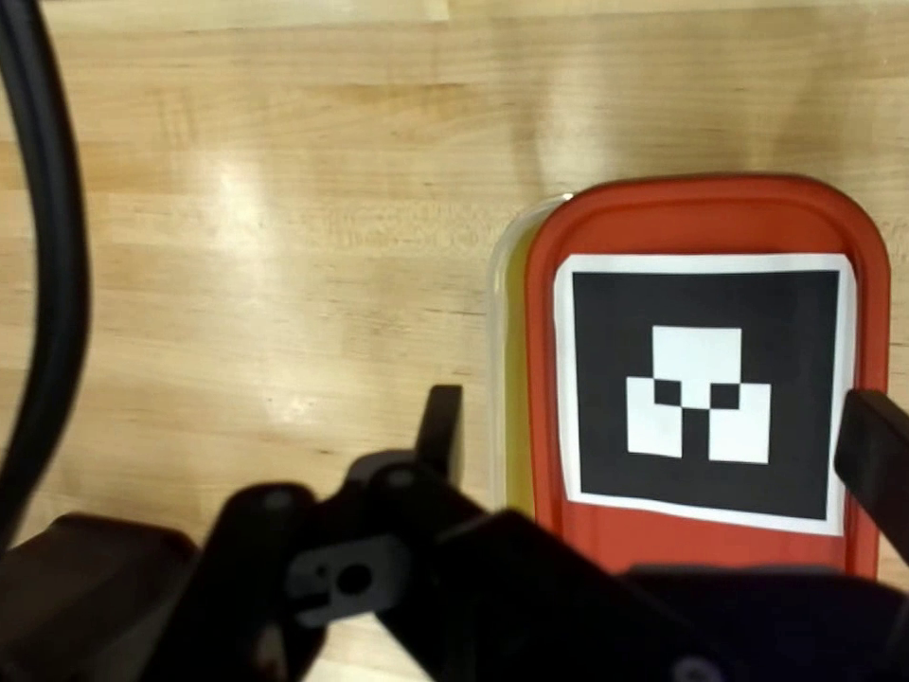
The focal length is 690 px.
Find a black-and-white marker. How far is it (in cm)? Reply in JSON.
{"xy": [706, 339], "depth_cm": 23.1}
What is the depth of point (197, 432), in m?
0.388
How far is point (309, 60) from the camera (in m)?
0.323
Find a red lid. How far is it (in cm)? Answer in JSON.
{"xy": [639, 216], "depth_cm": 22.7}
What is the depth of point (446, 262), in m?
0.329
